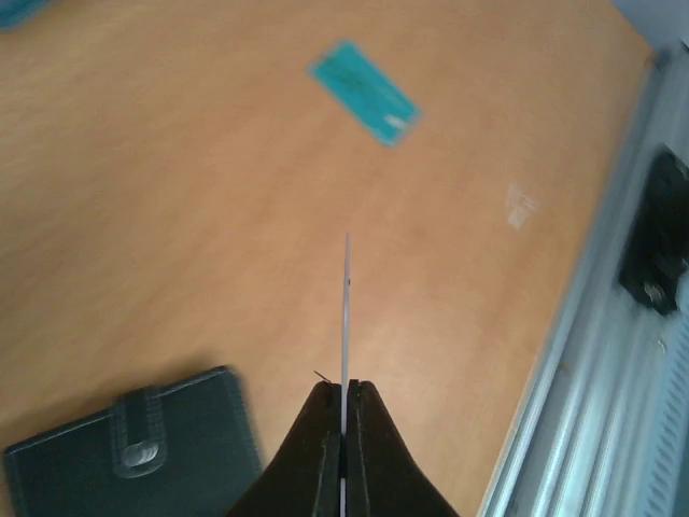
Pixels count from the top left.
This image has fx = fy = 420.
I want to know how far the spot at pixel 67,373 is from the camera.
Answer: Roughly 21.0cm from the viewpoint.
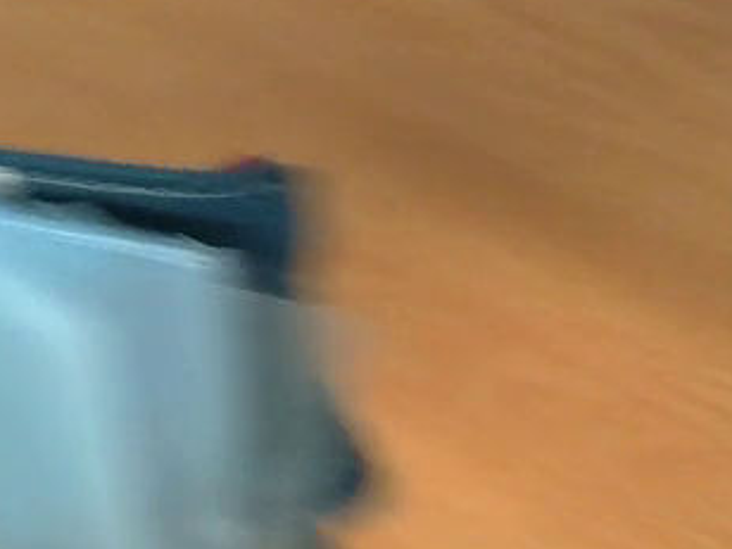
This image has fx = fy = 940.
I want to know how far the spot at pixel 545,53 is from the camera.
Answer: Roughly 45.7cm from the viewpoint.
